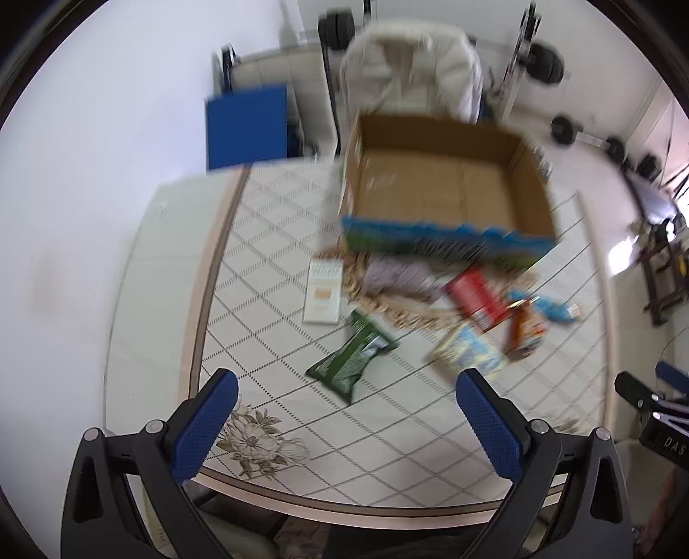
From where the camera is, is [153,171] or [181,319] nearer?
[181,319]

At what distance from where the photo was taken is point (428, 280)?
1.226 feet

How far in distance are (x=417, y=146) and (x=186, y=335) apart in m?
0.54

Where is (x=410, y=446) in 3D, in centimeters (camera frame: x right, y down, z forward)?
(9.0, 21.6, 31.5)

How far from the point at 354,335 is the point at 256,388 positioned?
0.17 meters

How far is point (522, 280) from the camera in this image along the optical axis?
1.204 feet

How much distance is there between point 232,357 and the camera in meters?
0.38

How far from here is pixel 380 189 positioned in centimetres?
43.4

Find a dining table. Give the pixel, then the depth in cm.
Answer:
(267, 241), 43.6 cm

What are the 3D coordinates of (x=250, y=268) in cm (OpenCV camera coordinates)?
(-15.9, -3.9, 42.4)

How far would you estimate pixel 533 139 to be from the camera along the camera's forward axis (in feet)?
4.40

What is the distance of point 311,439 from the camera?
33.1cm

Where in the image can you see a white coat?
[409, 65]

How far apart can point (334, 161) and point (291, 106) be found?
51.1 centimetres

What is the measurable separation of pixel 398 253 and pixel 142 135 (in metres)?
0.71

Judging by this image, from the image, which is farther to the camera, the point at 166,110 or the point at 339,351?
the point at 166,110

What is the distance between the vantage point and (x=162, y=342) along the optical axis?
0.40 metres

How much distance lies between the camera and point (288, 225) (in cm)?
44.1

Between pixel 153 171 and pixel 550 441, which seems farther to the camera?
pixel 153 171
